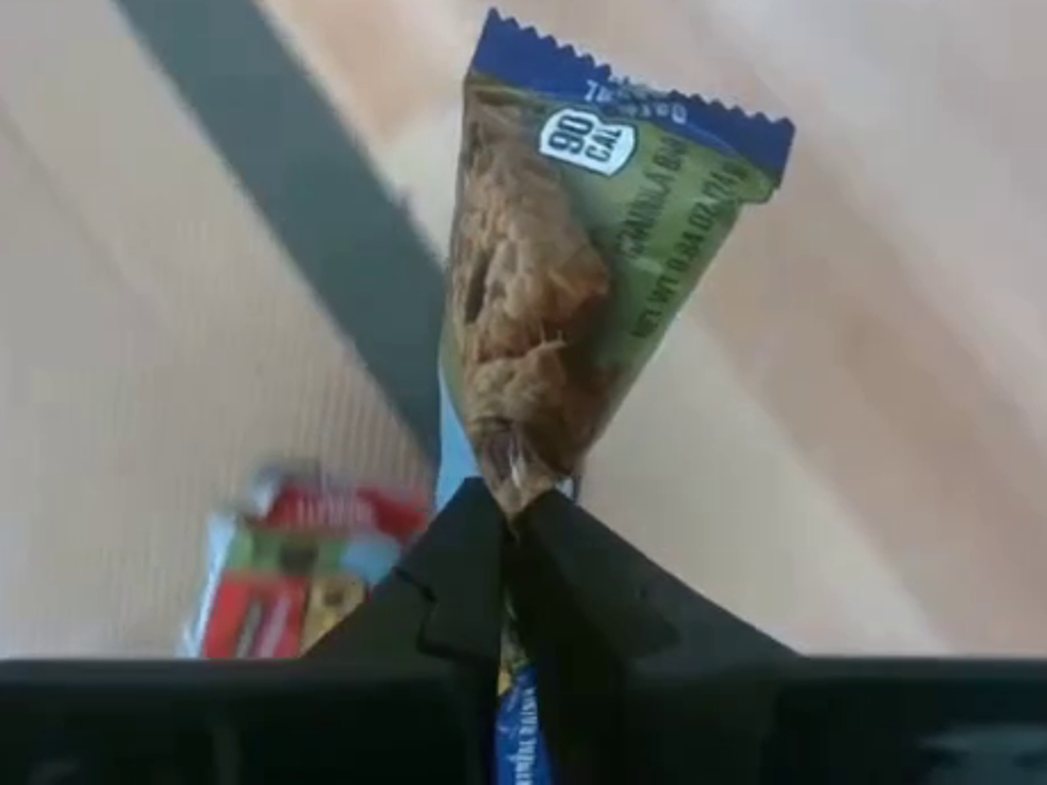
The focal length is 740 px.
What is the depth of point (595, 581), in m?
0.073
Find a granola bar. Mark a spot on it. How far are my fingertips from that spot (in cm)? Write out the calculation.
Where the fingertips would meet: pixel (503, 507), depth ≈ 10.9 cm
Granola bar: pixel (597, 285), depth ≈ 8.8 cm
Ahead = object depth − fingertip depth = 8.8 − 10.9 = -2.1 cm
Right of the fingertips ≈ 0.9 cm
Down from the fingertips ≈ -3.0 cm
Total distance = √(ahead² + right² + down²) = √((-2.1)² + 0.9² + (-3.0)²) = 3.8 cm
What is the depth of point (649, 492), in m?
0.145
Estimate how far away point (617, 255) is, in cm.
8.8
